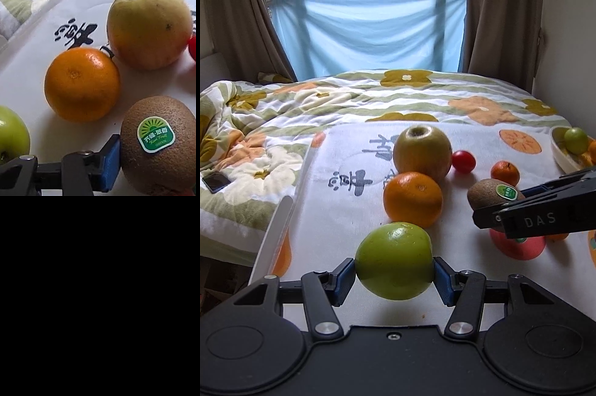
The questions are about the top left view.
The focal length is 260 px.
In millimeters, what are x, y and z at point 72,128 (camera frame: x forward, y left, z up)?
(216, 21, -25)

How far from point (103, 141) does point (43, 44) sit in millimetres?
144

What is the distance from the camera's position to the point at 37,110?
239mm

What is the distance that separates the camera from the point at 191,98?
196 millimetres

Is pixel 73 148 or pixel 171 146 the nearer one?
pixel 171 146

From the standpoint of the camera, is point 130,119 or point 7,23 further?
point 7,23

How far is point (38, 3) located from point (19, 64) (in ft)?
1.571

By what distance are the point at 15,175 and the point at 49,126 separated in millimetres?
134

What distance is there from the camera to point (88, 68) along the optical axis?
18.7 cm

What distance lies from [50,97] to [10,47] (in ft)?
0.411

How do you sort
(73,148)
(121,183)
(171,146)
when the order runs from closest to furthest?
(171,146) < (121,183) < (73,148)

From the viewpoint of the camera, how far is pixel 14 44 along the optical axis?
11.51 inches

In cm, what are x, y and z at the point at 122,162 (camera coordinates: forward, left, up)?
(13.0, -1.1, -3.2)

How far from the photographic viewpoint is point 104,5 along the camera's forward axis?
0.297 metres

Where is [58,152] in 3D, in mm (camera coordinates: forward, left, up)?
(208, 33, -43)

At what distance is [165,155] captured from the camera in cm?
11.6

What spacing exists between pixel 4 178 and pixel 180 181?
0.077m

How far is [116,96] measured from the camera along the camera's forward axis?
198 millimetres

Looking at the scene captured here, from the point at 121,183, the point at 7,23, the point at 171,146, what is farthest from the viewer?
the point at 7,23

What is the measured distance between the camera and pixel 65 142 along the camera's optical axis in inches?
8.31

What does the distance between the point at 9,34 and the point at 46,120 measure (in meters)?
0.568

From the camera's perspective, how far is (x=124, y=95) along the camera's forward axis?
0.712ft

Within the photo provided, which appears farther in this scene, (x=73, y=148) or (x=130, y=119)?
(x=73, y=148)
